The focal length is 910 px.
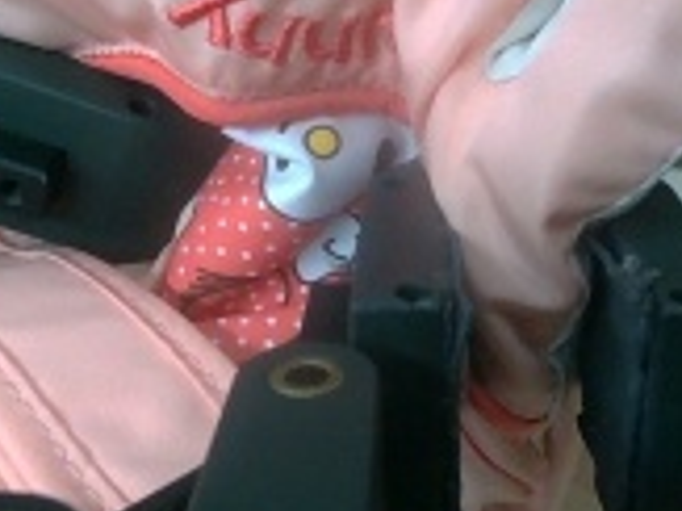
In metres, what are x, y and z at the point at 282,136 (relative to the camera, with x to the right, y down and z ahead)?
(-0.006, -0.013, 0.100)

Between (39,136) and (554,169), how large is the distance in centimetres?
5.0

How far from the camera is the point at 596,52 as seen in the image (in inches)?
2.84

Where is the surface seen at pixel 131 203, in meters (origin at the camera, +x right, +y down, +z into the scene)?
(-0.021, -0.006, 0.097)

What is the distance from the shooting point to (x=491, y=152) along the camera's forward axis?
0.081m

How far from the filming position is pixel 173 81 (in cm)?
9.7

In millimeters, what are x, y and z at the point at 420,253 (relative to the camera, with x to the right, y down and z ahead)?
(7, 0, 82)

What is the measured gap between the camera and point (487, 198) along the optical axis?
8.4 cm

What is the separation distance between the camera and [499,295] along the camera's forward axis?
0.088 m

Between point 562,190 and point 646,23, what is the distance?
0.056 feet

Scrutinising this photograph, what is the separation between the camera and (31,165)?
93 millimetres

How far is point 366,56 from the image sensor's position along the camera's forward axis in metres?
0.093

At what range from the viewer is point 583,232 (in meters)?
0.087

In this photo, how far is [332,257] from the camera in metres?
0.118
